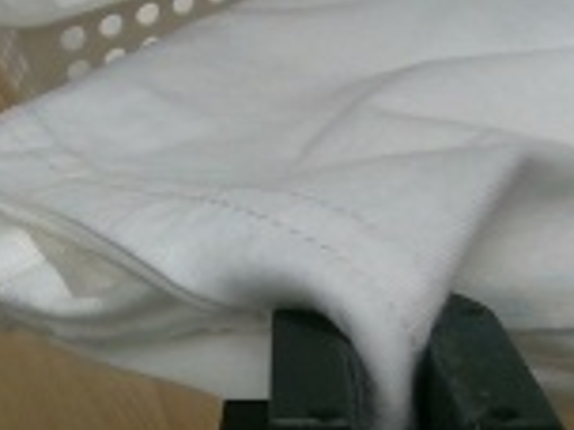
please estimate depth for the surface at (538, 326)
Use inches. Leave out the unit.
4.6

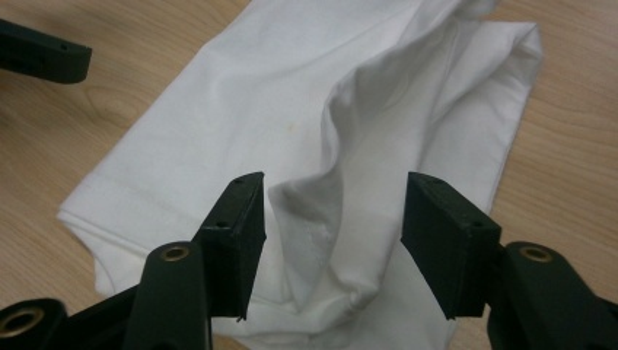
please estimate depth for the surface at (602, 248)
Use inches. Leave out the unit.
5.6

